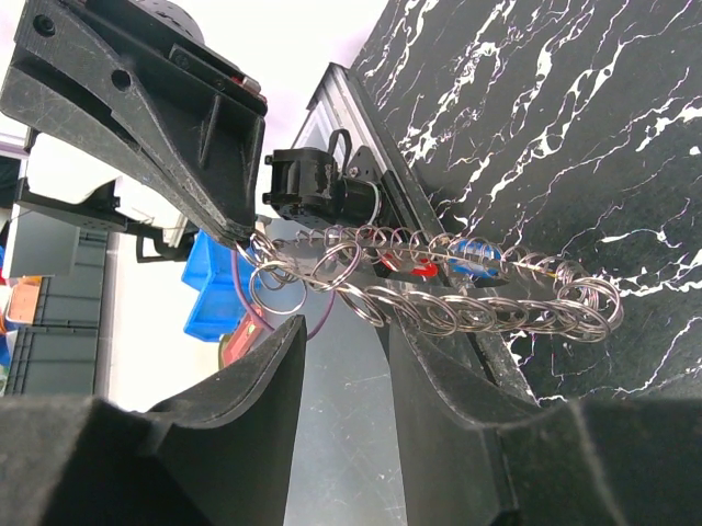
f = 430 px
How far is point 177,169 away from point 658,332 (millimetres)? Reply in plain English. Going straight from point 177,169 to point 658,332 covers 307 mm.
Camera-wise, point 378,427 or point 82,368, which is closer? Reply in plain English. Looking at point 378,427 and point 82,368, the camera sits closer to point 378,427.
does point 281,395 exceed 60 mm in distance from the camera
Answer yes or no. yes
